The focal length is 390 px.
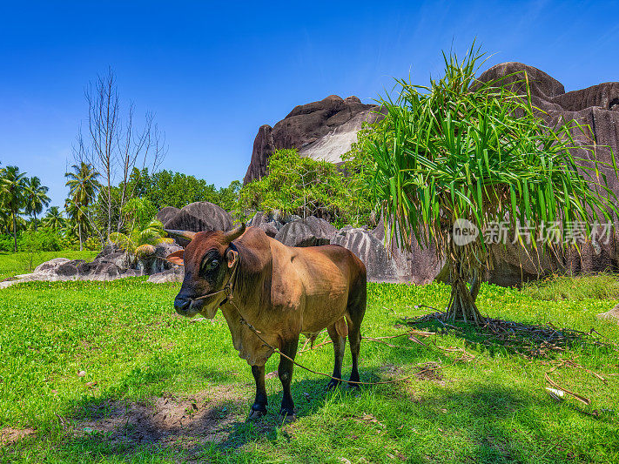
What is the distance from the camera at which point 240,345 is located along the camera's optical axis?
308cm

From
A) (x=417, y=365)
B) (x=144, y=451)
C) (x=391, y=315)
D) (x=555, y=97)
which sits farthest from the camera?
(x=555, y=97)

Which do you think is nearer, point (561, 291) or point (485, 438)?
point (485, 438)

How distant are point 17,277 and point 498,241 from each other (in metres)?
16.5

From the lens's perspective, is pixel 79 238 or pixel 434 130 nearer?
pixel 434 130

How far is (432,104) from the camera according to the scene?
5.62 meters

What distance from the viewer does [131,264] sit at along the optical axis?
16.6m

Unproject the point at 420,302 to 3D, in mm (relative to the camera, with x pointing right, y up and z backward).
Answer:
(2455, -1569, -8705)

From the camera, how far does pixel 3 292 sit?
10.5m

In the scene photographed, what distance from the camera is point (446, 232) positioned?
5.95 meters

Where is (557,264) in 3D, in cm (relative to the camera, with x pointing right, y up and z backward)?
(673, -87, -1074)

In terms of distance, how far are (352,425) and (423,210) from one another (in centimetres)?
251

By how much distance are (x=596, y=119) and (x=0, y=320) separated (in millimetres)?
19643

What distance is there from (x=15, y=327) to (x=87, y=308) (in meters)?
1.55

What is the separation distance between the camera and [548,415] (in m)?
3.45

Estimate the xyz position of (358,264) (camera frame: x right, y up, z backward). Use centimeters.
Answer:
(53, -35, -428)

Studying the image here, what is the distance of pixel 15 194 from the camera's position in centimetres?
3786

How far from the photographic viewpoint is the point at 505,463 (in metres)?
2.81

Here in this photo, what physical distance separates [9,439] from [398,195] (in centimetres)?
450

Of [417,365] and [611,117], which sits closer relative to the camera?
[417,365]

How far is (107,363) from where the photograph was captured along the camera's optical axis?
5.20 metres

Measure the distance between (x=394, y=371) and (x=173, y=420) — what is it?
2.48 m

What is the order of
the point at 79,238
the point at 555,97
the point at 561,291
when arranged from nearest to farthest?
the point at 561,291, the point at 555,97, the point at 79,238
